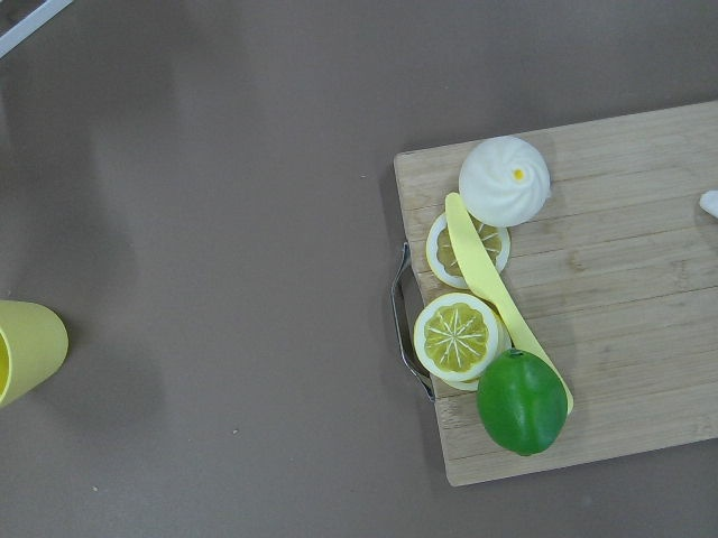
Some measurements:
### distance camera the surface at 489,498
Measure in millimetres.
379

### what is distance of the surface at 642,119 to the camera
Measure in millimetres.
370

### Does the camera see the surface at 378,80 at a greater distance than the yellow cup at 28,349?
Yes.

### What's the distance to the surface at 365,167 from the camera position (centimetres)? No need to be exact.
38

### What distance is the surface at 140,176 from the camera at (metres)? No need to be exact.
0.38

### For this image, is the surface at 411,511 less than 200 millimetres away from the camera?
No.

